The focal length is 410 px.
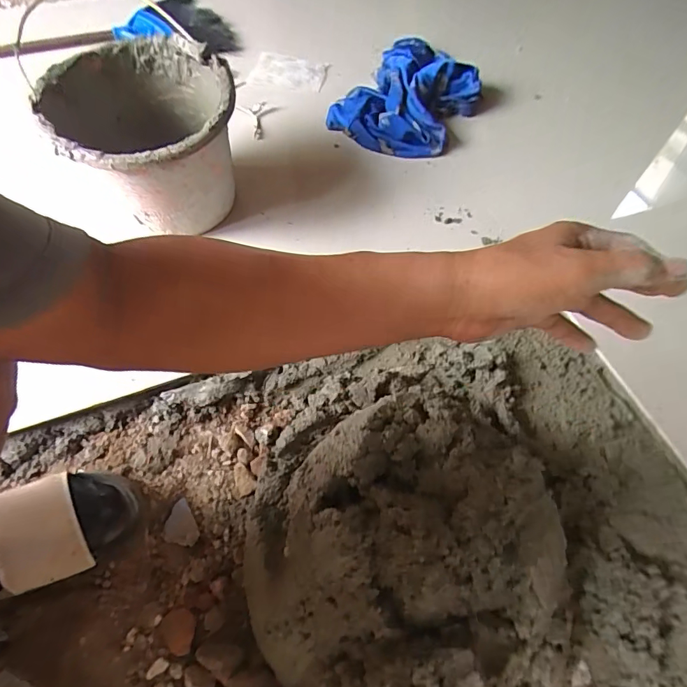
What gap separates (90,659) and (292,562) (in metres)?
0.26

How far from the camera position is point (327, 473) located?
40.2cm

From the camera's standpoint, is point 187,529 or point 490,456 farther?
point 187,529

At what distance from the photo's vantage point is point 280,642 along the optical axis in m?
0.39

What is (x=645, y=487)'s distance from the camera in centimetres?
51.1

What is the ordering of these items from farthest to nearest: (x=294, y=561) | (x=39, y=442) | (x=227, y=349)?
(x=39, y=442) > (x=294, y=561) > (x=227, y=349)

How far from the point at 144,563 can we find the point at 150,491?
7.8 cm

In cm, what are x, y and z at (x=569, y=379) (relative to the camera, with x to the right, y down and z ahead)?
(31.1, 5.0, 57.1)

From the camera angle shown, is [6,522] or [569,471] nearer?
[6,522]

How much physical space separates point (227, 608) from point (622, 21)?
3.497ft

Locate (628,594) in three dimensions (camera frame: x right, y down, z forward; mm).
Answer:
(297, 262, 432)

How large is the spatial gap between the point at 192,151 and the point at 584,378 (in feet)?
1.94

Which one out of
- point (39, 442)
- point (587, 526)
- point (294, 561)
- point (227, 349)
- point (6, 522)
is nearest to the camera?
point (227, 349)

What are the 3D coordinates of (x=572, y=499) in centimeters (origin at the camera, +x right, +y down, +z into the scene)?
(27.2, 18.6, 49.2)

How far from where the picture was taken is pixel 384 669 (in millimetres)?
328

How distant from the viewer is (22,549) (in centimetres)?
42.1

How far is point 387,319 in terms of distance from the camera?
243 mm

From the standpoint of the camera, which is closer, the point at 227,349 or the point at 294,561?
the point at 227,349

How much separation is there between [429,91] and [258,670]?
90.7 cm

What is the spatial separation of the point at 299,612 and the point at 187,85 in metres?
0.74

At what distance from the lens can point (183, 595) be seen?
1.504 feet

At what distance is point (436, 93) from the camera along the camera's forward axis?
2.562ft

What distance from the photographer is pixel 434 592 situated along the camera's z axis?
332mm
